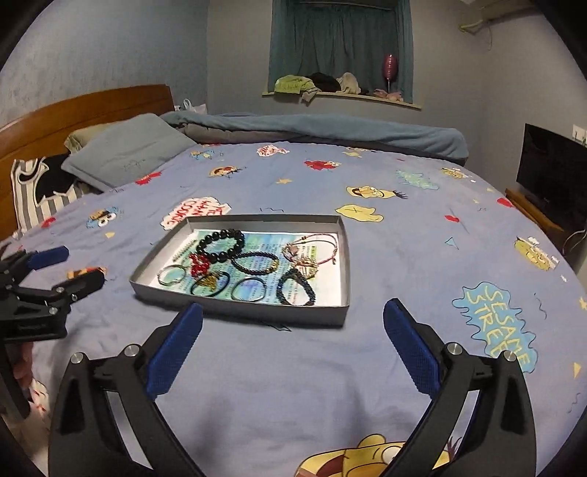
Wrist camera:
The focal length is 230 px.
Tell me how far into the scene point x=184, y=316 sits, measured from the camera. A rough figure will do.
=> Depth: 9 cm.
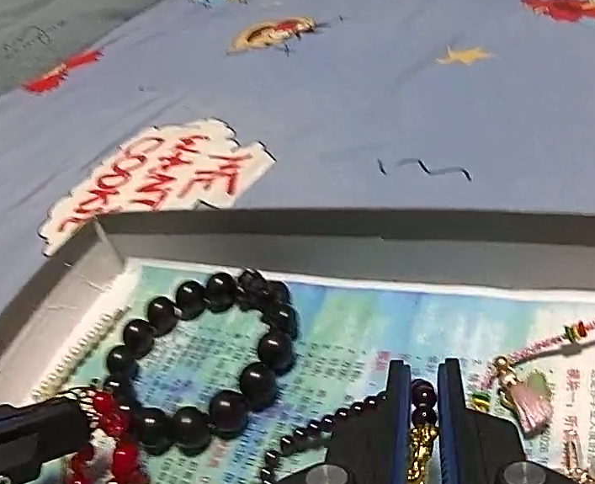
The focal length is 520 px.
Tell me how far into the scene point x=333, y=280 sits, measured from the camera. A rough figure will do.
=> Depth: 21 cm.
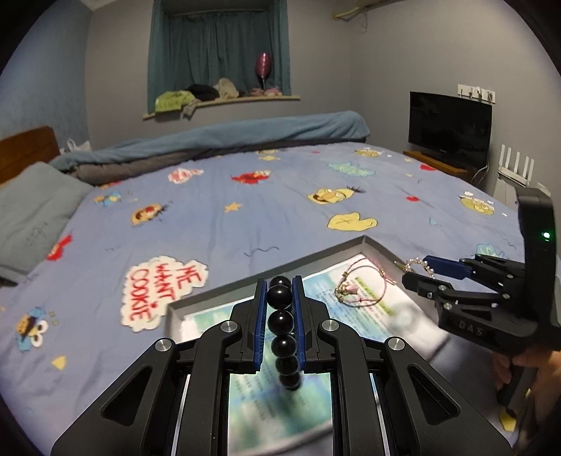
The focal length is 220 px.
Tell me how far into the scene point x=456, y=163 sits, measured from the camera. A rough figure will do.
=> Depth: 105 cm.
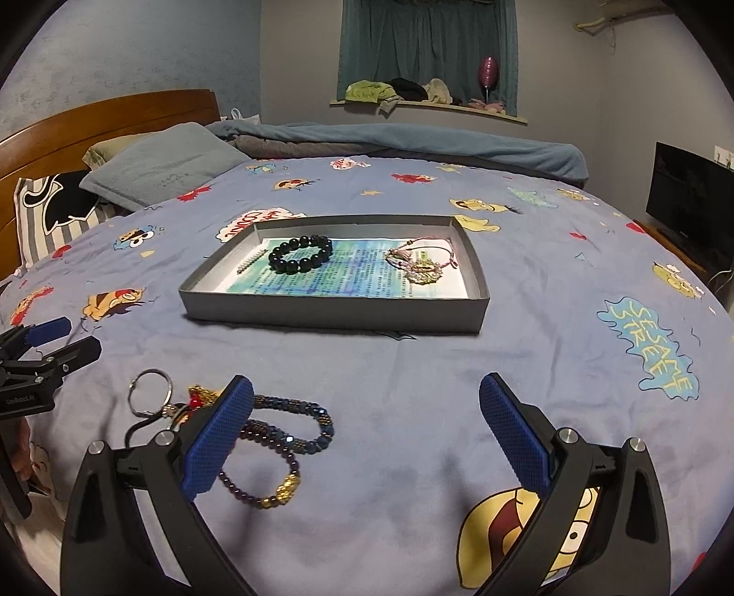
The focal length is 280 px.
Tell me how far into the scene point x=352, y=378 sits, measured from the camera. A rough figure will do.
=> Depth: 19 cm.
